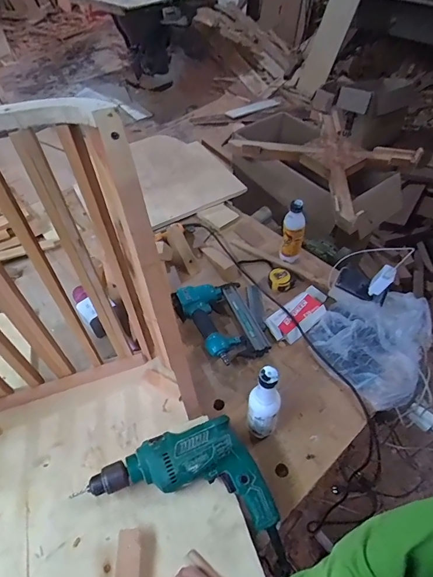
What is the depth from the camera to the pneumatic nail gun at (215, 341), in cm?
83.9
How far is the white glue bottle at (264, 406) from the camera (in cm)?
63.2
